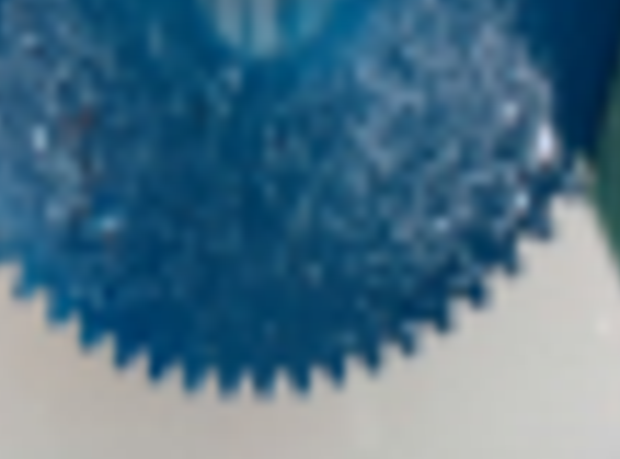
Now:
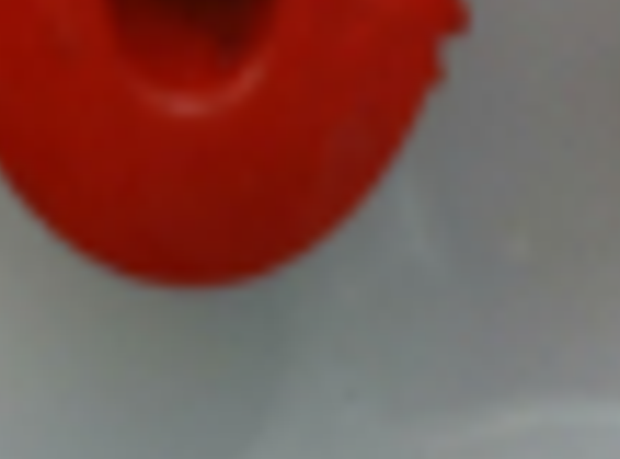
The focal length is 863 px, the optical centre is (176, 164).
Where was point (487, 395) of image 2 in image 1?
out of view
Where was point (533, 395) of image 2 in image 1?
out of view
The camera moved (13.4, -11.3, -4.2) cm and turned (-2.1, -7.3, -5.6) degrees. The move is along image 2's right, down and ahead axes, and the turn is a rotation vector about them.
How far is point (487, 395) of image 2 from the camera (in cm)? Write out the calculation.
In image 1: out of view, so can't triangulate
Depth ~ 33.3 cm
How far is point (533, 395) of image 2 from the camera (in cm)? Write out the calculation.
In image 1: out of view, so can't triangulate
Depth ~ 33.0 cm
